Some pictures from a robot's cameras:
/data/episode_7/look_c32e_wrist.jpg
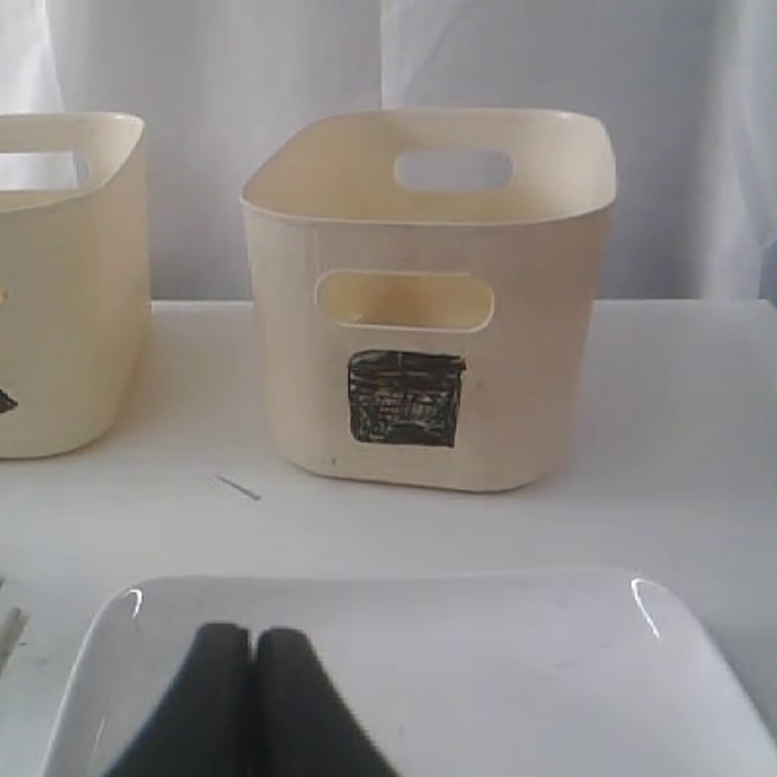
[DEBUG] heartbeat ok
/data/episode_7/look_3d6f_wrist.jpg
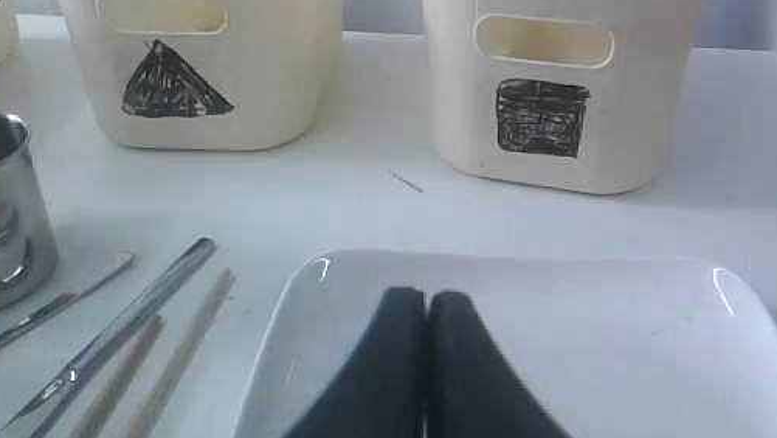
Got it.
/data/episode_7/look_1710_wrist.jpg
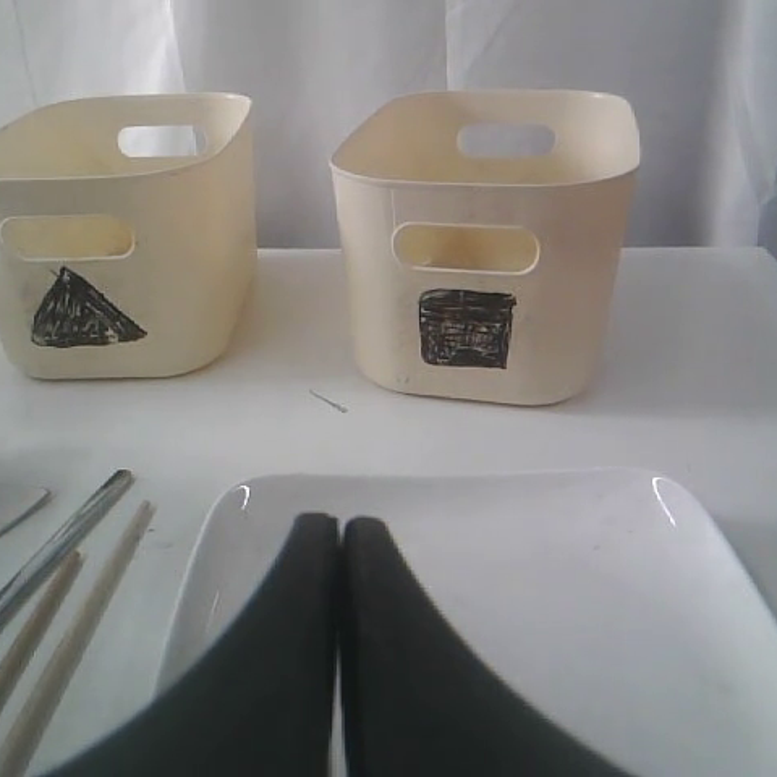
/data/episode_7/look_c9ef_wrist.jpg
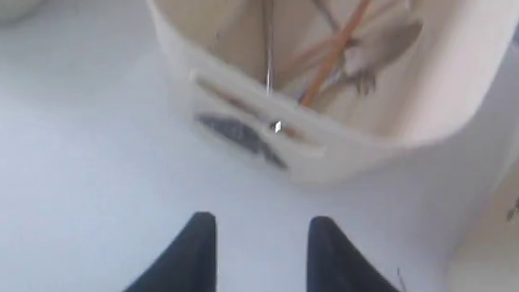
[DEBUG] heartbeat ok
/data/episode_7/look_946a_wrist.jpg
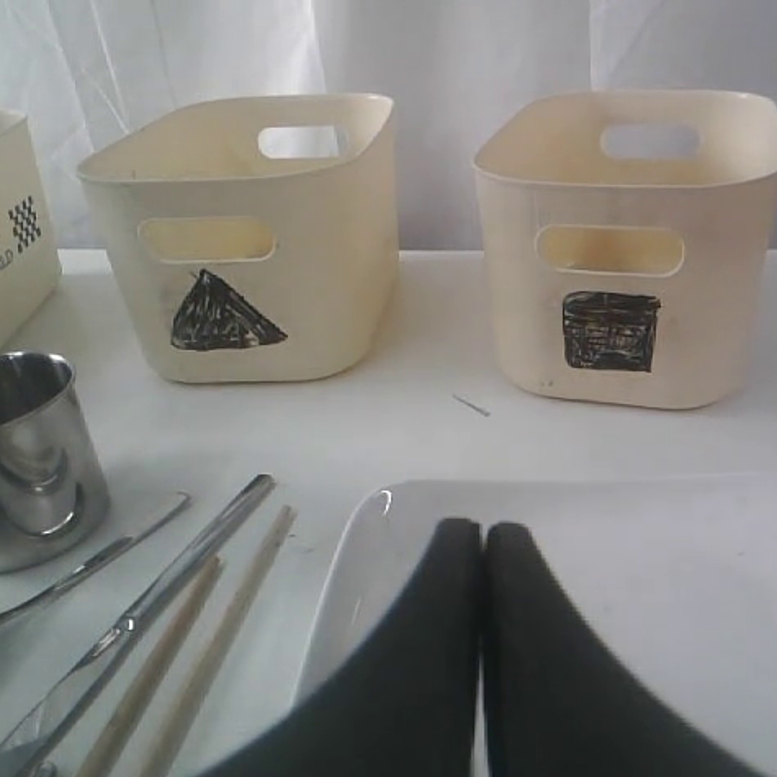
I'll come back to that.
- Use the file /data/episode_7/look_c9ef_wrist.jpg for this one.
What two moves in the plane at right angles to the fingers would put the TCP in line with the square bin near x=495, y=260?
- Translate 144 mm to the right and 103 mm down.
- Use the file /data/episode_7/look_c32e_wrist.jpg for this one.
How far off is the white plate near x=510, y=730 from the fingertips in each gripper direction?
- That's 101 mm to the right, 162 mm down and 203 mm forward.
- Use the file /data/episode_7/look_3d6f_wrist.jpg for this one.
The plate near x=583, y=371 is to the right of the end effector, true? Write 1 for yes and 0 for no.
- 1
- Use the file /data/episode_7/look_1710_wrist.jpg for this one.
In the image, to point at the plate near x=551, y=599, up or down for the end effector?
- The answer is down.
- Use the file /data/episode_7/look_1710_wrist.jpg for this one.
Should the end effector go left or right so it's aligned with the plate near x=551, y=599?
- Right, I think.
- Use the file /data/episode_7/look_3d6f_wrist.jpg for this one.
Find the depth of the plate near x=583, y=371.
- It's roughly 375 mm from the lens.
